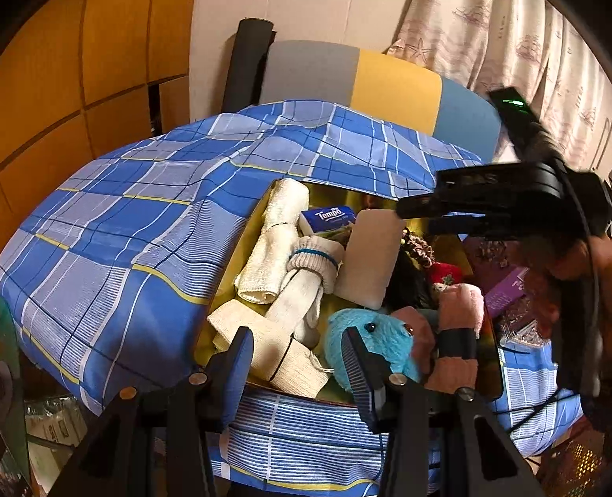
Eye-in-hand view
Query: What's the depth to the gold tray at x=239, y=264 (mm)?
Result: 237 millimeters
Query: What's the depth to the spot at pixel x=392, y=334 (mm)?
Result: 155 millimeters
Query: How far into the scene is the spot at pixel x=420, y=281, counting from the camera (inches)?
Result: 10.8 inches
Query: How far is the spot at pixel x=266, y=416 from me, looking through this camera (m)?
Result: 0.158 meters
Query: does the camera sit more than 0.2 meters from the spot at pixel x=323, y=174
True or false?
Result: true
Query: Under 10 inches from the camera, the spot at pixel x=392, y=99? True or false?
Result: false
